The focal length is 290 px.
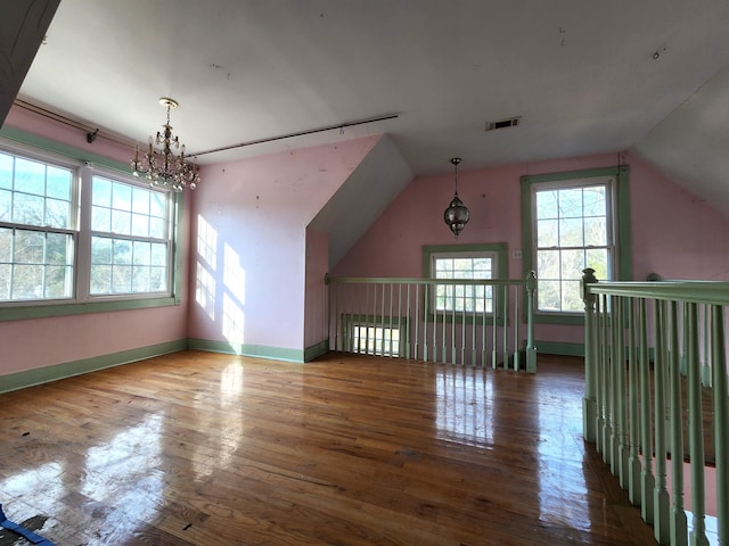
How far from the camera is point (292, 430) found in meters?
1.97

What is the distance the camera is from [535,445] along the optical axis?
1821mm

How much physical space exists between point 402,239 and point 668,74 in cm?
330

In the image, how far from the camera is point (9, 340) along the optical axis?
102 inches

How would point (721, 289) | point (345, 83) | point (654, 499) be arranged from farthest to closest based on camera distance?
point (345, 83) > point (654, 499) > point (721, 289)

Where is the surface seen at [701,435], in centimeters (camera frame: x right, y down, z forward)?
(99, 48, 87)

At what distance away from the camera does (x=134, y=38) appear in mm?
1908

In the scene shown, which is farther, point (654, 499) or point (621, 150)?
point (621, 150)

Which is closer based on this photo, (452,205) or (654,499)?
(654,499)

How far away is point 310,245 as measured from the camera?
365 centimetres

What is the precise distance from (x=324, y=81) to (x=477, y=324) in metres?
3.72

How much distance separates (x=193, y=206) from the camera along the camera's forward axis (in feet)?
13.8

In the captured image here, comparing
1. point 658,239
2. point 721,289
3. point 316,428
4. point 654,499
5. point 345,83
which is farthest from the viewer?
point 658,239

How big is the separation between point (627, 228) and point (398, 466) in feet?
13.8

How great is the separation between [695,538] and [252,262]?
393 cm

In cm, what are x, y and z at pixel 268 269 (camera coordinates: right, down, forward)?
(-122, -5, 371)

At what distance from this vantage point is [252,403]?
94.7 inches

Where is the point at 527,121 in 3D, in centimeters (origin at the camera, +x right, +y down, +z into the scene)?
(168, -156, 301)

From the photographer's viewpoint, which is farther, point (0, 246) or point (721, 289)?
point (0, 246)

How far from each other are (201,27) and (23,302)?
9.38ft

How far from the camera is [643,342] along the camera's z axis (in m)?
1.17

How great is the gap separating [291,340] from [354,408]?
61.6 inches

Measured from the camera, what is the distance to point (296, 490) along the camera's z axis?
4.64 ft
